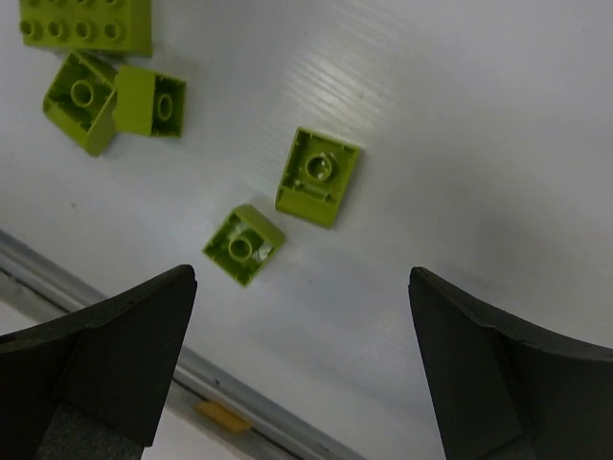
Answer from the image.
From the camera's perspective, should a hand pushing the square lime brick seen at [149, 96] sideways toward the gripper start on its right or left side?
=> left
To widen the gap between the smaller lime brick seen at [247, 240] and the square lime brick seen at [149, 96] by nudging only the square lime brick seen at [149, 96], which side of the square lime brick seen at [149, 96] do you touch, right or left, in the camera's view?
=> right
